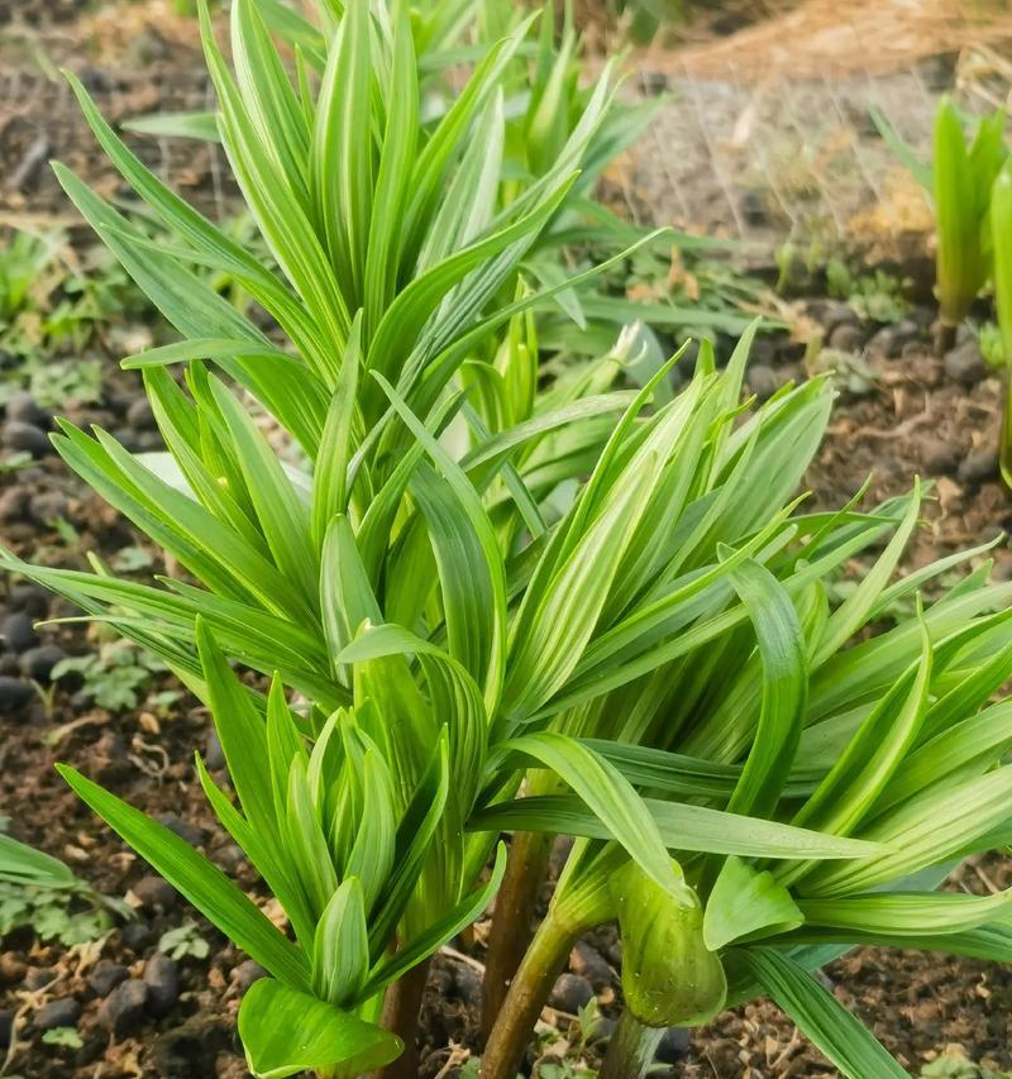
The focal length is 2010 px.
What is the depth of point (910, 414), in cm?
87.8
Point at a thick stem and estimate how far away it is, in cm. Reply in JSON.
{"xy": [512, 921], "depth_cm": 55.7}
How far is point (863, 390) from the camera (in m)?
0.888
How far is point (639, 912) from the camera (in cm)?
47.6
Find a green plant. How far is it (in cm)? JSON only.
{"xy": [113, 673], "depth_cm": 70.9}
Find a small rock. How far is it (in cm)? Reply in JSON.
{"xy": [161, 984], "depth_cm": 60.2}
